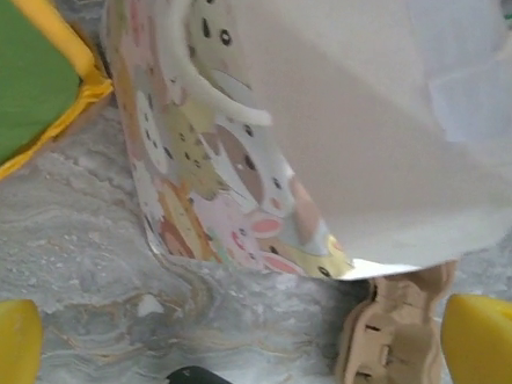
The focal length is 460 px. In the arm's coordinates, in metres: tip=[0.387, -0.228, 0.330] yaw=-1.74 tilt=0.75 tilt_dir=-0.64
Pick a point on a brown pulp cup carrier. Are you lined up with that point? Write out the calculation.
Brown pulp cup carrier: pixel (390, 362)
Going straight down, the gripper lands at: (92, 265)
Gap right in the picture ≈ 0.291 m
Gap up in the picture ≈ -0.099 m
Picture right, in the arm's axes = (cos(yaw), sin(yaw)) = (cos(-1.74), sin(-1.74)) = (-0.168, -0.986)
Picture up, in the arm's axes = (-sin(yaw), cos(yaw)) = (0.986, -0.168)
Move = gap right × picture right + gap up × picture up = 0.291 × (-0.168, -0.986) + (-0.099) × (0.986, -0.168) = (-0.147, -0.270) m
Goal = tip + move = (0.387, -0.228) + (-0.147, -0.270) = (0.240, -0.498) m
Distance to move = √((-0.147)² + (-0.270)²) = 0.307 m
Lined up (within 0.02 m)? 0.307 ≥ 0.02, so no
